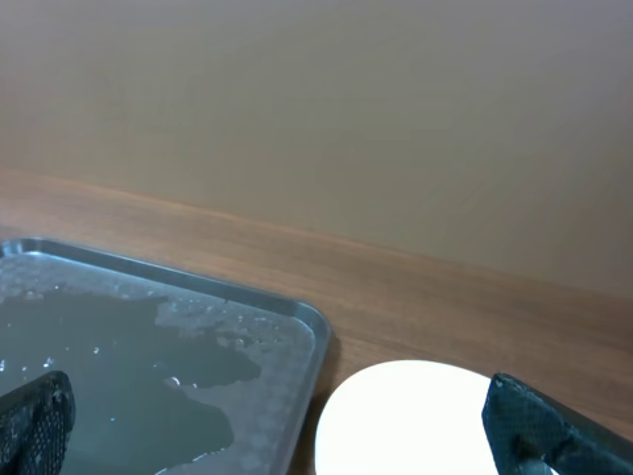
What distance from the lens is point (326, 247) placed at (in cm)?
61.5

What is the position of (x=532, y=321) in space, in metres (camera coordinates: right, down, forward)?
(0.245, 0.096, 0.510)

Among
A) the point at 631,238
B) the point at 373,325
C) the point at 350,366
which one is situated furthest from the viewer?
the point at 631,238

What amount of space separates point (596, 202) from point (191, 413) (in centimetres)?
53.1

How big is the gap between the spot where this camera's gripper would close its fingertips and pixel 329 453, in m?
0.22

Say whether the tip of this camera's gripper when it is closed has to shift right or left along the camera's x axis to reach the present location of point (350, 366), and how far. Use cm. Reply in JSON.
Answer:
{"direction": "right", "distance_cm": 3.8}

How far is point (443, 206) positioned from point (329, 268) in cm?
18.2

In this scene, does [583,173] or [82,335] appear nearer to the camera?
[82,335]

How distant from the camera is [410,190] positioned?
1.970 feet

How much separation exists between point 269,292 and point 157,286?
0.409ft

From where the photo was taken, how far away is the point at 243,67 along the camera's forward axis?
58.5 centimetres

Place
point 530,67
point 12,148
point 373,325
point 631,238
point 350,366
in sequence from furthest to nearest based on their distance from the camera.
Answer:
1. point 12,148
2. point 631,238
3. point 530,67
4. point 373,325
5. point 350,366

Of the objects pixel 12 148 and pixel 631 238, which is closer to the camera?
pixel 631 238

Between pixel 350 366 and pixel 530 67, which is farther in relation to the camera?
pixel 530 67

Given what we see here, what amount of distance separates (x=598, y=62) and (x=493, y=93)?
106 millimetres

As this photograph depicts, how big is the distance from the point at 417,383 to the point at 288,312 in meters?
0.15

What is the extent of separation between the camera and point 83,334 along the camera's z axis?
14.65 inches

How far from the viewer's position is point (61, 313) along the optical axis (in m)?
0.39

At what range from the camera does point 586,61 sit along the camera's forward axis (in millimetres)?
501

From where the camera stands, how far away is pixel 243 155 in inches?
25.03

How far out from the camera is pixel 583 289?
1.973 ft

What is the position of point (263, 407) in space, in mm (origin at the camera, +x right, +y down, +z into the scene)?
(-42, 131, 330)

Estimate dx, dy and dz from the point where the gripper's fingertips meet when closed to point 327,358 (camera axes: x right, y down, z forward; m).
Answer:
(0.018, 0.077, 0.304)

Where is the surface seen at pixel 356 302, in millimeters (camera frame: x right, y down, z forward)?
(45, 74, 493)

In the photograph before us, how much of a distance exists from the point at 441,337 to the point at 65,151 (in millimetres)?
671

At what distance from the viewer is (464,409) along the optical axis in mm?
349

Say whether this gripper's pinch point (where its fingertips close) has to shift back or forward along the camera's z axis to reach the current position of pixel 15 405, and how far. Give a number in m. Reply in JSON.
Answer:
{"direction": "back", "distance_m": 0.024}
